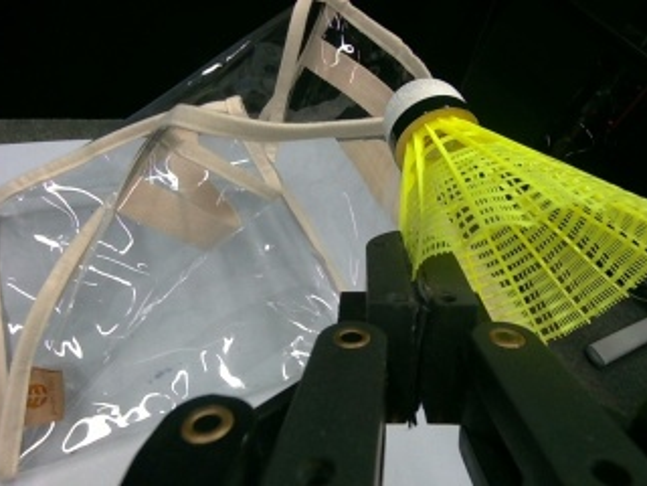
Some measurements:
The small brown label: how long, in cm? Just the number. 3.0
the depth at the bag, in cm? Just the number. 30.2
